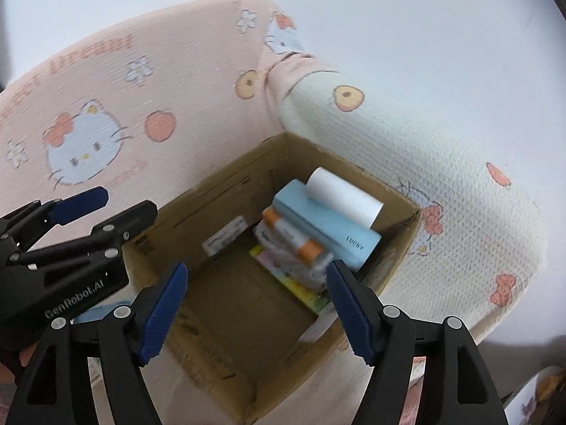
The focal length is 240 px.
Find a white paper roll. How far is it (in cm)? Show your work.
Position in the image: (346, 195)
Endpoints: (335, 210), (350, 183)
Size in the image = √((350 - 335)² + (210 - 183)²) = 31 px
Actual size ≈ 3.9 cm
Distance from the camera = focal length × actual size / size in the image = 240 × 3.9 / 31 = 30.2 cm
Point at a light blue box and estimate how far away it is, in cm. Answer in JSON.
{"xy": [328, 226], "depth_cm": 28.9}
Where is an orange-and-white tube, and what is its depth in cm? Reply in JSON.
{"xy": [291, 234], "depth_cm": 31.8}
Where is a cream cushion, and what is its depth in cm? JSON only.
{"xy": [430, 170], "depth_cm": 24.2}
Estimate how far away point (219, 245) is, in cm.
39.4
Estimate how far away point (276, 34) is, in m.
0.41
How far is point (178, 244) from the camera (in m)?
0.35
